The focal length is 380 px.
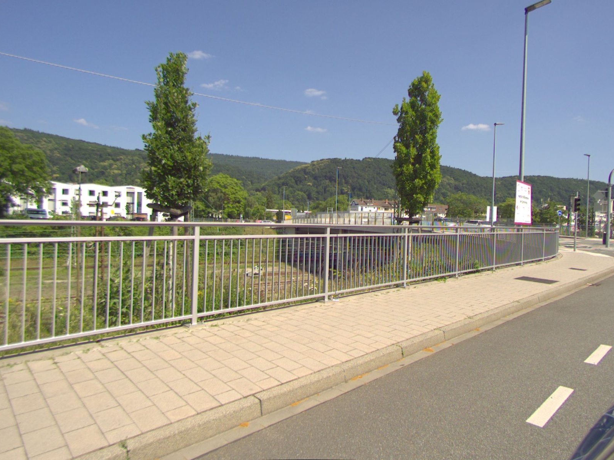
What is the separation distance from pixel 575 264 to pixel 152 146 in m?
14.5

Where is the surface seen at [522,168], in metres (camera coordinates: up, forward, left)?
(2.19, 13.91, -7.93)

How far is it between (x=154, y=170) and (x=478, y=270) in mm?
9274

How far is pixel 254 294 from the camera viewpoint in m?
43.2

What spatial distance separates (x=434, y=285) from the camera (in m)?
8.50

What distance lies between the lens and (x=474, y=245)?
416 inches

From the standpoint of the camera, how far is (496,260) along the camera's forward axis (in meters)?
11.6

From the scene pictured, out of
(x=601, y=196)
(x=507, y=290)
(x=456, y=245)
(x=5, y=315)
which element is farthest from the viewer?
(x=5, y=315)

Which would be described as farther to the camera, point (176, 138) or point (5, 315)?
point (5, 315)

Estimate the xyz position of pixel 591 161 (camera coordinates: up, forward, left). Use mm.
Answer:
(7514, 42978, -32356)

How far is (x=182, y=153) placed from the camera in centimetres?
598

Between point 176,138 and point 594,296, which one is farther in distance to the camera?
point 594,296

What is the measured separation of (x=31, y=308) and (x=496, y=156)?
4176 cm

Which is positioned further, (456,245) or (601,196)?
(601,196)

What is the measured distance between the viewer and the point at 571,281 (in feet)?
31.7

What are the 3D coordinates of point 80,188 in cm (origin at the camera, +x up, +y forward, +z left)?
(207, 1983, 1176)

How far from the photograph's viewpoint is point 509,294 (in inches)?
300

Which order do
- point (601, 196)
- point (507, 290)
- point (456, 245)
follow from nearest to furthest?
point (507, 290)
point (456, 245)
point (601, 196)

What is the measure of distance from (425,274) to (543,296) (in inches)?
109

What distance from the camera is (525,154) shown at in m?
13.8

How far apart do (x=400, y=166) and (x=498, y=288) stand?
4421 millimetres

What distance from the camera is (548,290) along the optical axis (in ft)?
27.3

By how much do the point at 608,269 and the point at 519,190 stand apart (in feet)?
12.3
